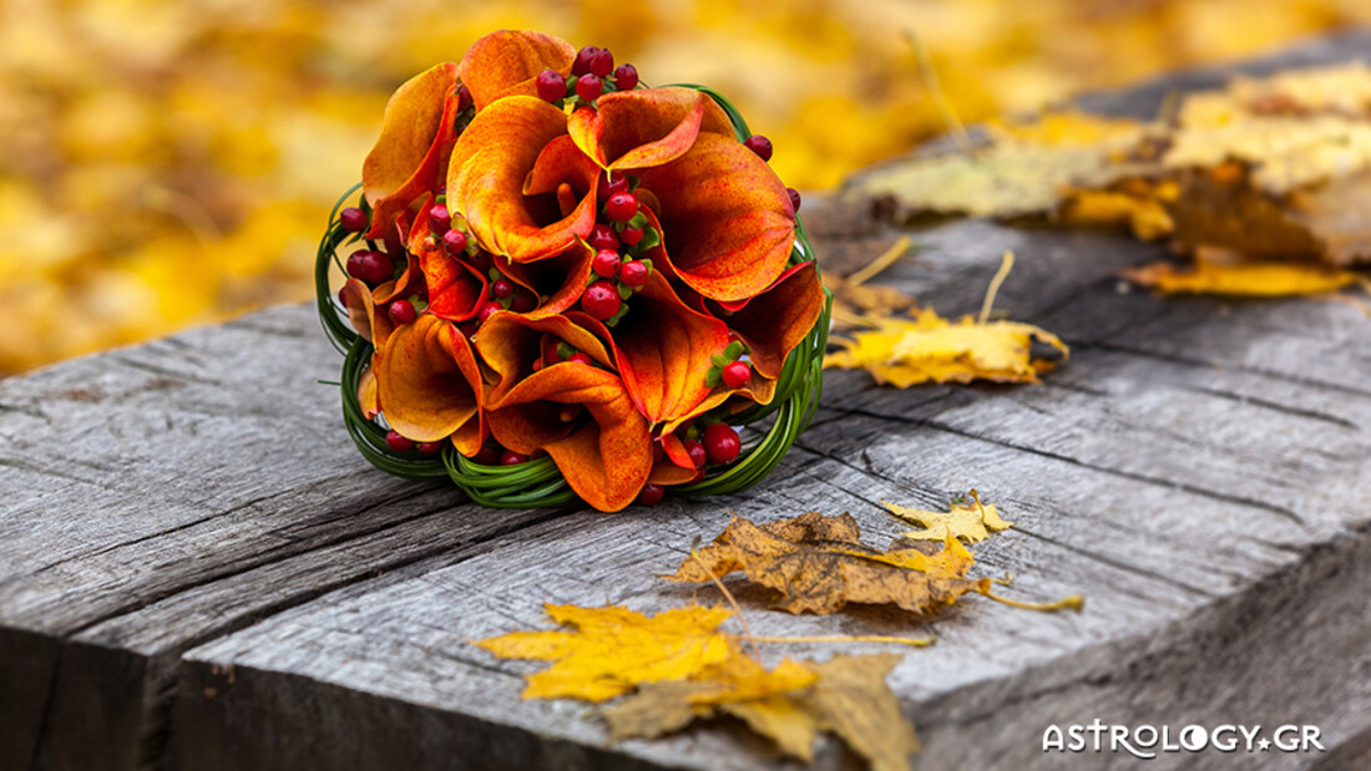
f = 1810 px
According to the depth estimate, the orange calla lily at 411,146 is 30.5 inches from the camera.
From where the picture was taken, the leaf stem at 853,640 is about 26.0 inches away.
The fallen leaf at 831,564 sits 27.6 inches from the camera.
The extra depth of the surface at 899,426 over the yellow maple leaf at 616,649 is 8.7 inches.
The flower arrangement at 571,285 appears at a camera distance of 29.3 inches.
